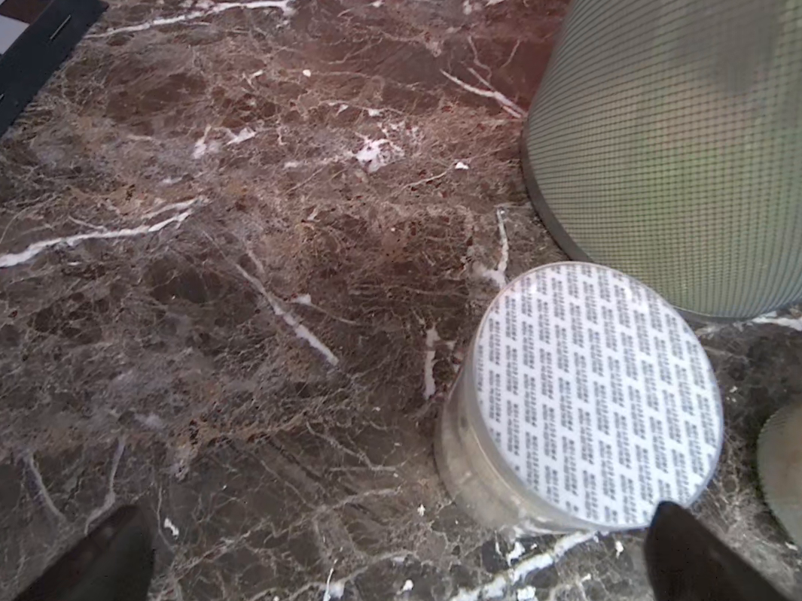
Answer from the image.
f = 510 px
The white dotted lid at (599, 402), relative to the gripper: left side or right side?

right

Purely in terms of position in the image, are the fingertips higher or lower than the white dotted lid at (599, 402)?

lower

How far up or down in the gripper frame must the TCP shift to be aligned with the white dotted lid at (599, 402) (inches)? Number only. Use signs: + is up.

-1.1

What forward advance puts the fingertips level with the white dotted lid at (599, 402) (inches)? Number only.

2.4

